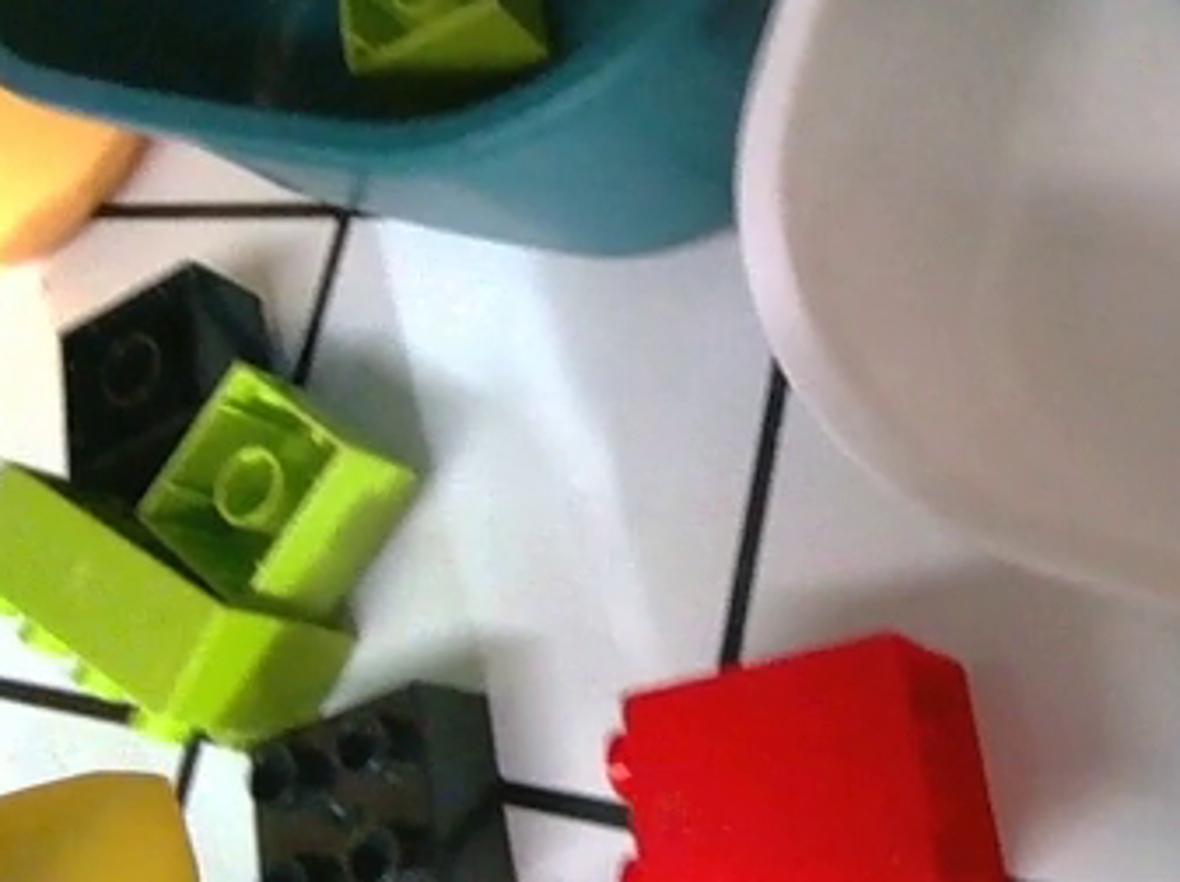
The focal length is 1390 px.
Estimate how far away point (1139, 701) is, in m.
0.184
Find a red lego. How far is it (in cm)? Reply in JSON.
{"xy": [796, 789], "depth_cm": 16.6}
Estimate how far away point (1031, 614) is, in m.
0.194
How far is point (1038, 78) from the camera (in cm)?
21.4
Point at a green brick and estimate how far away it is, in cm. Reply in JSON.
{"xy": [267, 505], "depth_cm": 22.5}
